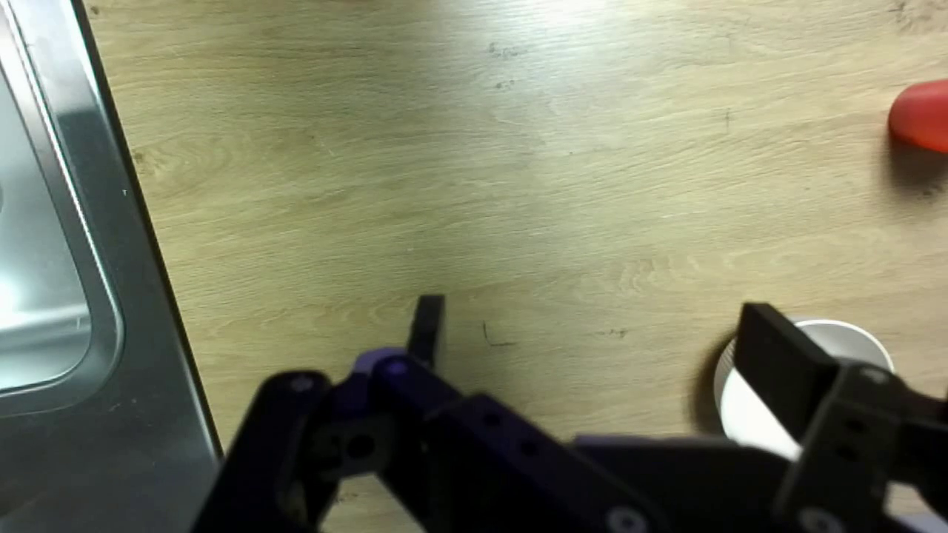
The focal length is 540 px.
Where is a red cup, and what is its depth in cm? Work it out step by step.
Position in the image: (925, 118)
Opposite edges: (917, 84), (917, 147)
Size in pixels = 147 - 84 = 63 px
Real size: about 5.1 cm
Depth = focal length * real size / size in pixels = 540 * 5.1 / 63 = 43.7 cm
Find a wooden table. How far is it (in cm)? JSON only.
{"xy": [519, 185], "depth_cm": 47.5}
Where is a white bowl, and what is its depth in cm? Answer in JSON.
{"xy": [755, 418], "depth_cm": 51.4}
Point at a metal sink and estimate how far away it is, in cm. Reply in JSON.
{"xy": [45, 245], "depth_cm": 48.5}
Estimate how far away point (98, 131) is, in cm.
45.9
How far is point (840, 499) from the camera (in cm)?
7.2
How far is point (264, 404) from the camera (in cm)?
10.3
